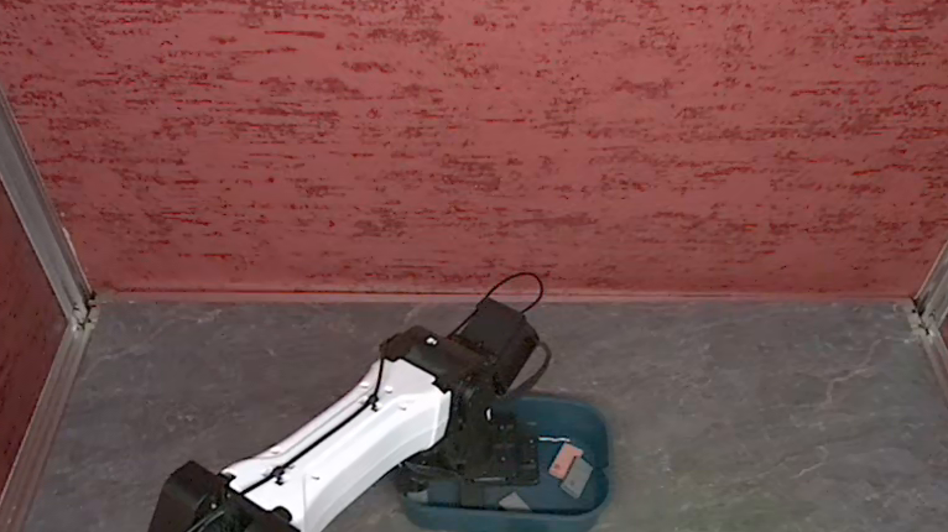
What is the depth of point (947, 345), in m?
1.253
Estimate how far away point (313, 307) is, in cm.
122.9
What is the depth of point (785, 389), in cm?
114.5
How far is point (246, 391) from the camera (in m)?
1.136
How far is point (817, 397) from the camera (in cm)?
113.3
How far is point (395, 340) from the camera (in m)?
0.692
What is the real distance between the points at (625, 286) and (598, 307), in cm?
5.5
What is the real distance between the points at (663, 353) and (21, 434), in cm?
83.7
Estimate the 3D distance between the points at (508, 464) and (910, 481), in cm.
53.2
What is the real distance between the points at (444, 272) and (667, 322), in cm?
31.1
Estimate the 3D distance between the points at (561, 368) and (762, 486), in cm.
28.7
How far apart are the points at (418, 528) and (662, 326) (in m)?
0.449
